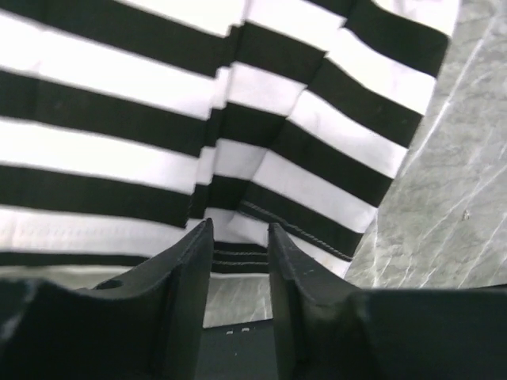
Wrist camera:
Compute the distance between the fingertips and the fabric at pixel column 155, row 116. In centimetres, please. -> Around 6.8cm.
